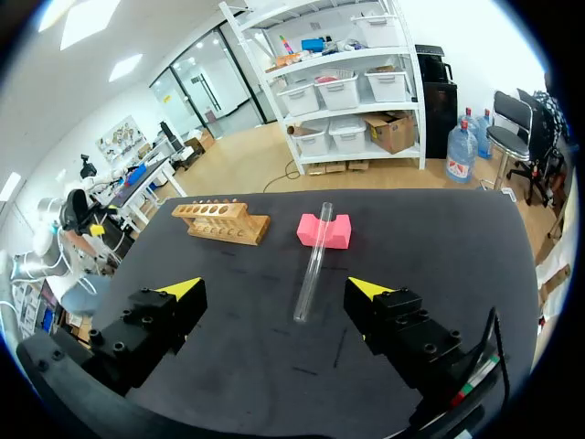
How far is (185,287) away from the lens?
0.277 feet

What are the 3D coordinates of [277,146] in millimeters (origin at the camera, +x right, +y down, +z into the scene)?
(-46, -905, 2542)

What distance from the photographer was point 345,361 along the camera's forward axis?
0.182m

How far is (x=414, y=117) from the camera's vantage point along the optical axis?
112.3 centimetres

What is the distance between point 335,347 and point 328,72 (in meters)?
1.403

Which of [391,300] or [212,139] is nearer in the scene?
[391,300]

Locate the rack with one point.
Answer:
[221, 221]

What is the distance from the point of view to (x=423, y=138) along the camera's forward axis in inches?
43.44

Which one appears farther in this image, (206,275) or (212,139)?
(212,139)

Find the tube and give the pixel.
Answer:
(313,261)

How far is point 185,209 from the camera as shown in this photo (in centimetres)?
42.7

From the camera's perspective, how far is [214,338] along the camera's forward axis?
0.264m

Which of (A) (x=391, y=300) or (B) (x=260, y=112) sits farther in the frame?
(B) (x=260, y=112)

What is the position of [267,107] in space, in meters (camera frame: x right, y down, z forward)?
(-0.262, -2.061, 3.376)

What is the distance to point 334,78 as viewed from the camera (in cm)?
101.4

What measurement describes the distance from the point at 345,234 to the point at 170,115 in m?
5.330

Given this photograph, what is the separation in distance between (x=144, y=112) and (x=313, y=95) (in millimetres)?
4444

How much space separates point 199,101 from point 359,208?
4.824 metres

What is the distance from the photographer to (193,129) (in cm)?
417.8
